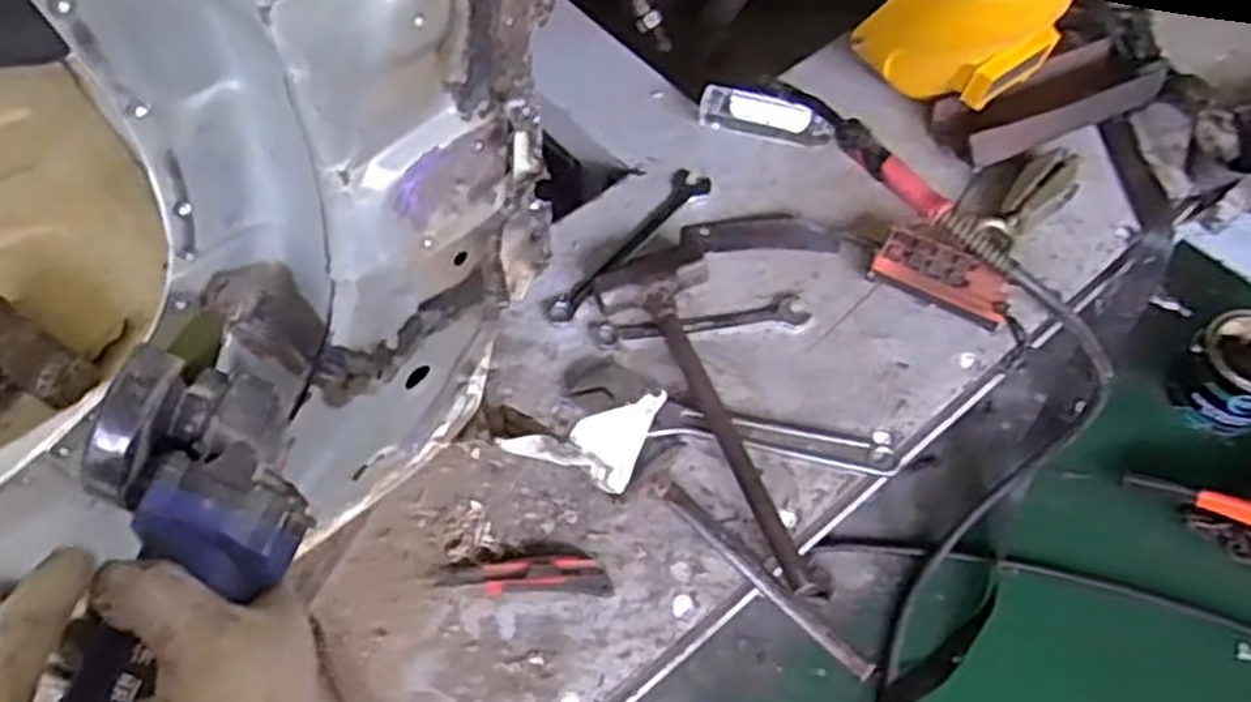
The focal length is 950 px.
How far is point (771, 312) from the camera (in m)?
1.12
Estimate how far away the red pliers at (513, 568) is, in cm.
97.6
